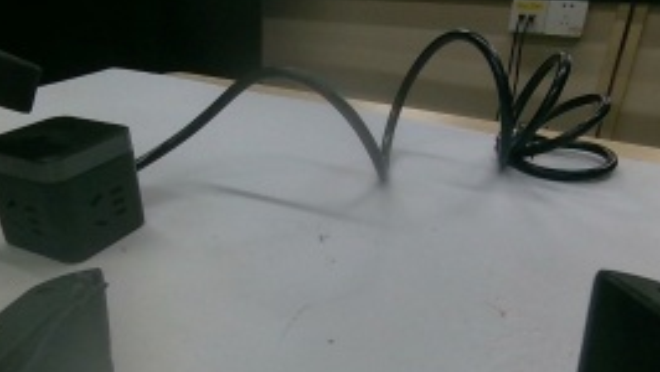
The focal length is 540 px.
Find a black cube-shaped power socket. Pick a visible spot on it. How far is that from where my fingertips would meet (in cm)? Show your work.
Where the fingertips would meet: pixel (337, 289), depth ≈ 11.2 cm
Black cube-shaped power socket: pixel (60, 162), depth ≈ 25.0 cm
Forward = object depth − fingertip depth = 25.0 − 11.2 = 13.8 cm
Right of the fingertips ≈ -11.7 cm
Down from the fingertips ≈ -5.1 cm
Straight-line distance = √(forward² + right² + down²) = √(13.8² + (-11.7)² + (-5.1)²) = 18.8 cm
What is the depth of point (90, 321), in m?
0.084
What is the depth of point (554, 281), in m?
0.252
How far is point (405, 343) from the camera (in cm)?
21.8
